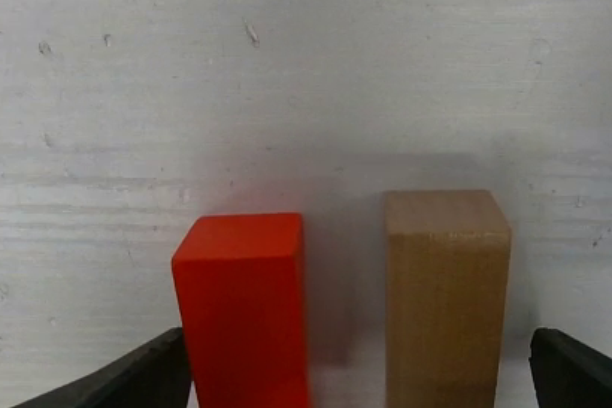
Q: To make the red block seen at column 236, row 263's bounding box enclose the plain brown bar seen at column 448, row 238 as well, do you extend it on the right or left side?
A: right
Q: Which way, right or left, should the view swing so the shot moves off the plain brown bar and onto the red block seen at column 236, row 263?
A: left
